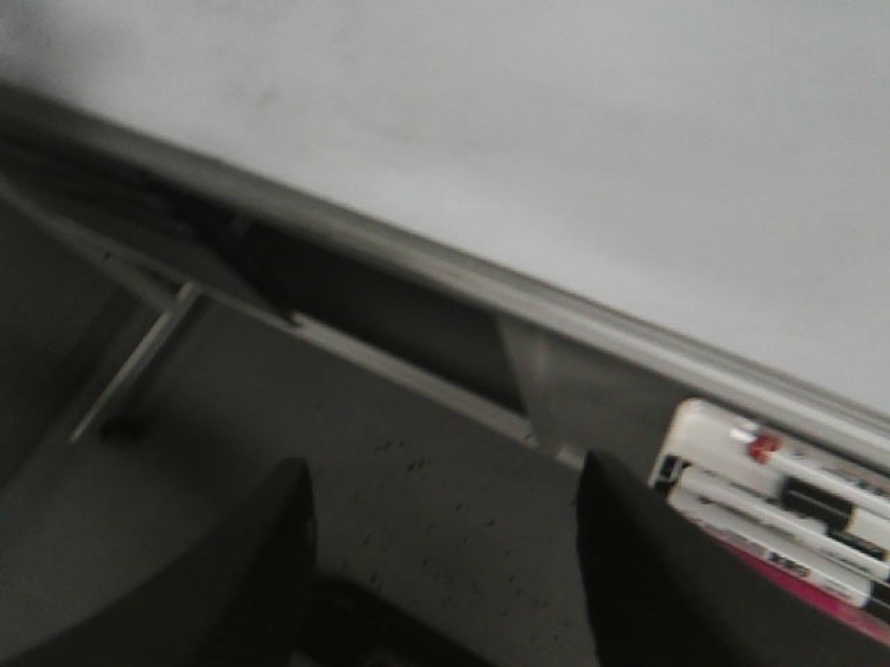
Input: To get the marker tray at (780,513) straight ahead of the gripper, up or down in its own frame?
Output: Down.
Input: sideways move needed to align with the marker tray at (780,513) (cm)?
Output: 17.2 cm to the right.
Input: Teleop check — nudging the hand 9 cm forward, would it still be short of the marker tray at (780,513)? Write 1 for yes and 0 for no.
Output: 1
